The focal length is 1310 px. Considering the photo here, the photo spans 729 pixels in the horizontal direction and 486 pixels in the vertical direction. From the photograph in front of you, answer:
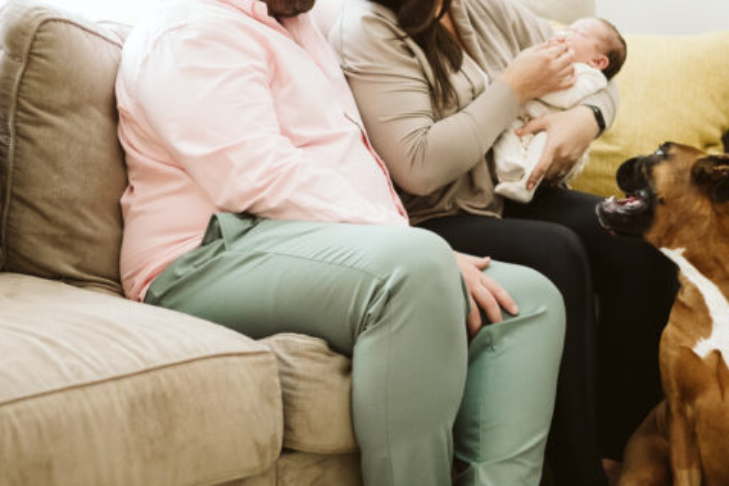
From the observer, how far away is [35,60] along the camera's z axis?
209 cm

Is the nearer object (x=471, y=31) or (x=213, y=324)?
(x=213, y=324)

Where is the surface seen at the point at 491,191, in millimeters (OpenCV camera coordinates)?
(226, -91, 2327)

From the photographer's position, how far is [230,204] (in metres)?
1.98

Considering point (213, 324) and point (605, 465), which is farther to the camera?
point (605, 465)

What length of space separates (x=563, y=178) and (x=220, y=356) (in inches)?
37.7

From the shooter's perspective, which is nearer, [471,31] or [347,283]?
[347,283]

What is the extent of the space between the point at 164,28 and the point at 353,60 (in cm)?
36

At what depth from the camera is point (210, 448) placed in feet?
5.58

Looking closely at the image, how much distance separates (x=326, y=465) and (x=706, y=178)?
28.7 inches

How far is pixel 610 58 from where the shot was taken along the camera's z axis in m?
2.54

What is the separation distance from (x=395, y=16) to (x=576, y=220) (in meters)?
0.49

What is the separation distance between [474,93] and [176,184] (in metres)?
0.58

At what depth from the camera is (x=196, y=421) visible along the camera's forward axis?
168 centimetres

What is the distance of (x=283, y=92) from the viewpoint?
209 cm

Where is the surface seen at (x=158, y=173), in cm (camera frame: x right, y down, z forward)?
(-32, -11, 207)

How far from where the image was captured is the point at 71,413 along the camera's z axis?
157 cm

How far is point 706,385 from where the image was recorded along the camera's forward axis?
2057 millimetres

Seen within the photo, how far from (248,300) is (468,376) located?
0.34m

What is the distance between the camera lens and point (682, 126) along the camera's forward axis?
2900 mm

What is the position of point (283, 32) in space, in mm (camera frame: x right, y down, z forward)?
(-132, -343, 2137)
